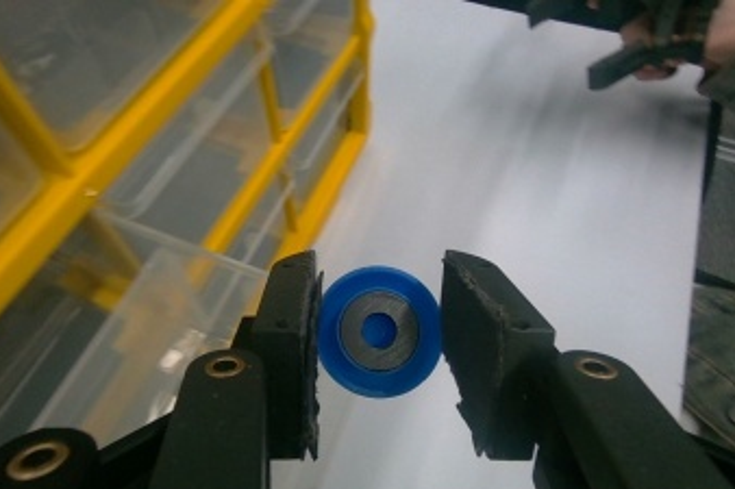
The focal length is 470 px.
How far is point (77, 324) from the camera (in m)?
0.230
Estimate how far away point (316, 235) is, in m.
0.398
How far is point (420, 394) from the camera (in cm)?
33.1
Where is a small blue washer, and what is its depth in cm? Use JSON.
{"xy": [372, 279], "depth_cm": 9.1}
